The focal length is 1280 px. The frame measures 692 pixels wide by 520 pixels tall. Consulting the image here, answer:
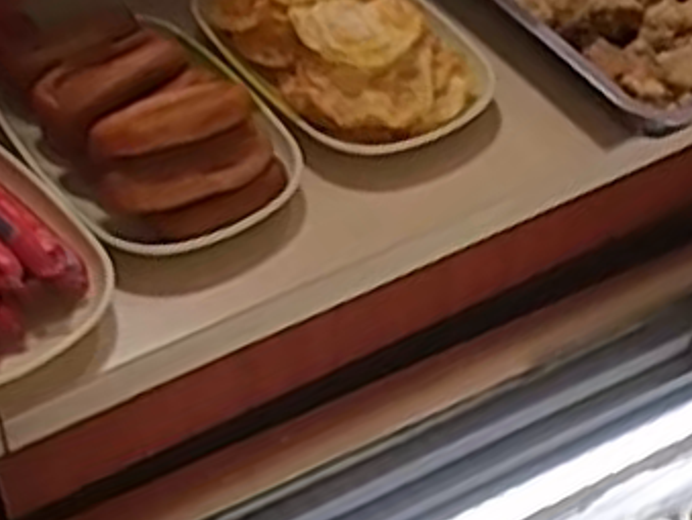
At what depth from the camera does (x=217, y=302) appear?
0.72 meters

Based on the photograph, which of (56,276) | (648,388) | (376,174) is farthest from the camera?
(648,388)

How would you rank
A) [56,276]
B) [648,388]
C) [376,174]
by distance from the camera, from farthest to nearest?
[648,388] > [376,174] > [56,276]

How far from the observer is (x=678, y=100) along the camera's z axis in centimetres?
83.0

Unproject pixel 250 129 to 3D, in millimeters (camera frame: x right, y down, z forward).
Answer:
(-55, -75, 737)

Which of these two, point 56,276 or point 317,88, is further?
point 317,88

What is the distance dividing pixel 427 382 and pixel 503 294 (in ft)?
0.28

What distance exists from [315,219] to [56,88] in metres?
0.18

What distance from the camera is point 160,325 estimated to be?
702 mm

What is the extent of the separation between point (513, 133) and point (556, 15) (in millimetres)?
101

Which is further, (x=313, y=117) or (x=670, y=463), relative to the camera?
(x=670, y=463)

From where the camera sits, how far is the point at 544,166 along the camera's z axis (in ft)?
2.61

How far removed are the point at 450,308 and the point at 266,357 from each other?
0.459ft

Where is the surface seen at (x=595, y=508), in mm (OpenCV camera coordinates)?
(175, 176, 913)

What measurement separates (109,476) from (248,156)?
0.670 ft

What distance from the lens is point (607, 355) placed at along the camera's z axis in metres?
0.86

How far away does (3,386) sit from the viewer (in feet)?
2.15

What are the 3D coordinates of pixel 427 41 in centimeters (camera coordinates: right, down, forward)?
(5.1, -13.6, 80.3)

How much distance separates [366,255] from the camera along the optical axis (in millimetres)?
741

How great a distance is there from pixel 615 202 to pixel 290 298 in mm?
259

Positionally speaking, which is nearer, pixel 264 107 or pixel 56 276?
pixel 56 276

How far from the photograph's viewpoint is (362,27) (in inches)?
31.09

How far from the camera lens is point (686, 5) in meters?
0.87
